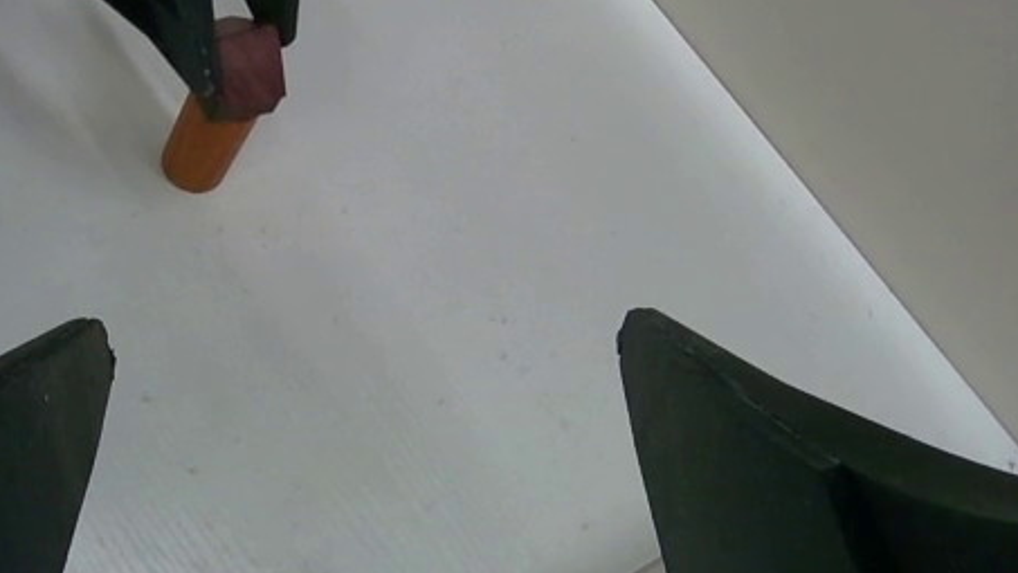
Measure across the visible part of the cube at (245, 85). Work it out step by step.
Actual size ≈ 3.6 cm
Endpoints: (240, 119), (255, 24)
Size in pixels = √((255 - 240)² + (119 - 24)²) = 96 px
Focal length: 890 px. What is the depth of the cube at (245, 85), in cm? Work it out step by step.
Depth = focal length × actual size / size in pixels = 890 × 3.6 / 96 = 33.4 cm
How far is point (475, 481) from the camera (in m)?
0.385
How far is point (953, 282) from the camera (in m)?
0.560
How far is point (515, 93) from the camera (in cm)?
51.5
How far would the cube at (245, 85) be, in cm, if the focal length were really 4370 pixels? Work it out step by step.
Depth = focal length × actual size / size in pixels = 4370 × 3.6 / 96 = 163.9 cm
